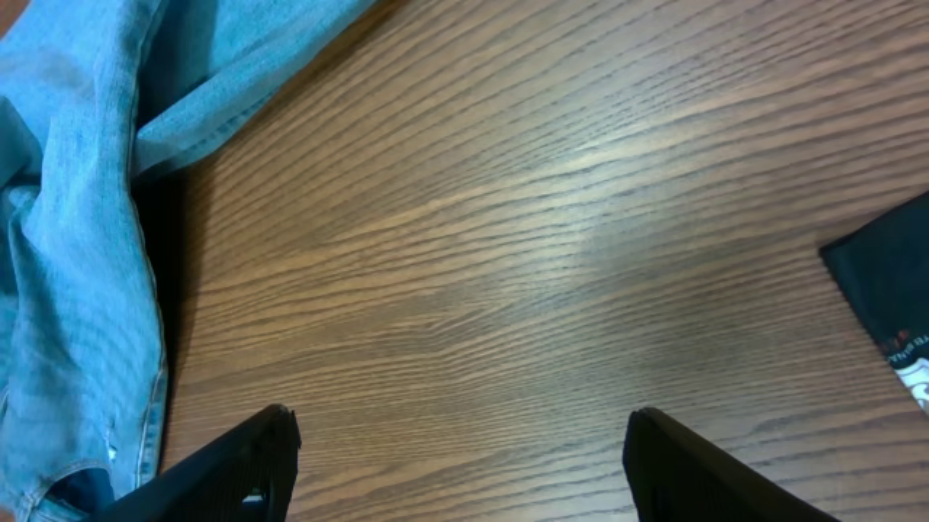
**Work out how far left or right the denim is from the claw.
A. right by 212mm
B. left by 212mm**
B

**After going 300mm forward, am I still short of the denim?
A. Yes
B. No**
B

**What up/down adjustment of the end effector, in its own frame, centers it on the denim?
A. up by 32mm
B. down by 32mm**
A

